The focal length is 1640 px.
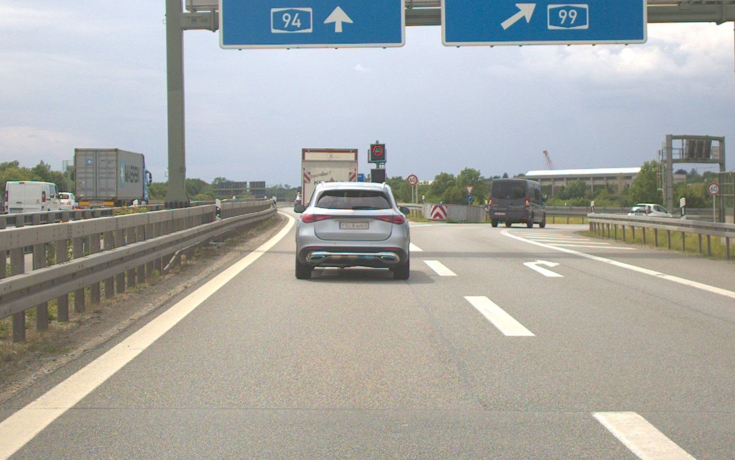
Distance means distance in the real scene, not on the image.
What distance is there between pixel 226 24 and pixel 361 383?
30.5 metres

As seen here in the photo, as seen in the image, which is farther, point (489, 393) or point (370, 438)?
point (489, 393)

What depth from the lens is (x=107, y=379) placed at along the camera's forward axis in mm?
12833

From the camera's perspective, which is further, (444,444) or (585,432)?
(585,432)

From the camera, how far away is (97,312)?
20.2 m

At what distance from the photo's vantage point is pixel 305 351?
50.1 feet

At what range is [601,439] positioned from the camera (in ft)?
32.5

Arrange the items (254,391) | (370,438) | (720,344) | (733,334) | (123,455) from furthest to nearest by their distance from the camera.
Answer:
1. (733,334)
2. (720,344)
3. (254,391)
4. (370,438)
5. (123,455)

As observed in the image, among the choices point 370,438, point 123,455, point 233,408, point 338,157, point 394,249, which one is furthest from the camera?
point 338,157

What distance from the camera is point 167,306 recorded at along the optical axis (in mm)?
21466

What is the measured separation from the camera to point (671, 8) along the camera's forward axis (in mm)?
42568

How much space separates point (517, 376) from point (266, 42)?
29536 millimetres

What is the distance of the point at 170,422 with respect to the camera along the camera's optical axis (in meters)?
10.5

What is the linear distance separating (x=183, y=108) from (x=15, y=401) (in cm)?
3101

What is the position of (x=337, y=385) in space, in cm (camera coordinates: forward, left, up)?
(1253, 23, -118)

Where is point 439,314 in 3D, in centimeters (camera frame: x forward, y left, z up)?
(1960, -86, -100)

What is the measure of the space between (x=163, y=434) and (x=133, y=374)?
327 centimetres

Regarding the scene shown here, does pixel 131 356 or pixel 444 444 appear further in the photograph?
pixel 131 356

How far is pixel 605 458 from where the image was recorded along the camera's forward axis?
9278mm

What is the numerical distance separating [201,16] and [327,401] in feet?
104

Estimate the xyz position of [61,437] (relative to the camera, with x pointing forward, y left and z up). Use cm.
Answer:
(981, 183, -124)

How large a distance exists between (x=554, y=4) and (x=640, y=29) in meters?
2.33

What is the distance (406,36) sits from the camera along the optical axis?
1655 inches
